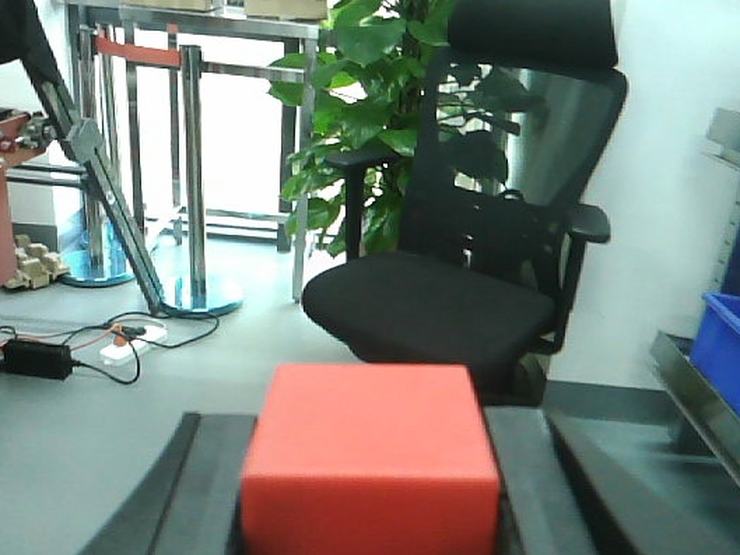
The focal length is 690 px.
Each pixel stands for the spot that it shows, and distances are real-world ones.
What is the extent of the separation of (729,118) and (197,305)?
5.538 feet

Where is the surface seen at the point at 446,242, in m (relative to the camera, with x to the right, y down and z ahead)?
(0.200, -0.091, 1.795)

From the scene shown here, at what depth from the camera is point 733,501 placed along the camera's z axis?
171.5cm

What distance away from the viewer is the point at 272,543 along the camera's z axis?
3.30 inches

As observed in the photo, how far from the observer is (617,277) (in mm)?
1817

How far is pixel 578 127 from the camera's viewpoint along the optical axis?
1.626m

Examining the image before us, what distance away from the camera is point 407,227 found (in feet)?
5.998

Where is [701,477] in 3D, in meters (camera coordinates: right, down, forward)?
(0.843, 0.509, 1.792)

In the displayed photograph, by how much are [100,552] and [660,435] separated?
209.0 centimetres

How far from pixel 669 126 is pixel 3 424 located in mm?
1791

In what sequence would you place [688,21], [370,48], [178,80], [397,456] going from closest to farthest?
[397,456] → [688,21] → [370,48] → [178,80]

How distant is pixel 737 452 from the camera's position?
1.395 m

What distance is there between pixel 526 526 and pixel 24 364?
212.6 centimetres

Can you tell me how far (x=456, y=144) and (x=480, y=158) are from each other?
0.072 m

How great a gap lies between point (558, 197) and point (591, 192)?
0.492 ft

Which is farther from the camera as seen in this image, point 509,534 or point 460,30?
point 460,30

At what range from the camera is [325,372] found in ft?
0.346

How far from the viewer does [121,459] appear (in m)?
1.661

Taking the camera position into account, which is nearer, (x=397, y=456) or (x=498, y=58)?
(x=397, y=456)

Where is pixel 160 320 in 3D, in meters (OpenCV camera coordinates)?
(-0.705, 0.146, 2.323)

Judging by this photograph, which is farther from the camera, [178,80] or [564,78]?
[178,80]

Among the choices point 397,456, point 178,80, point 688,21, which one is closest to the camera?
point 397,456

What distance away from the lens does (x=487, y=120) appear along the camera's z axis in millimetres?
1719
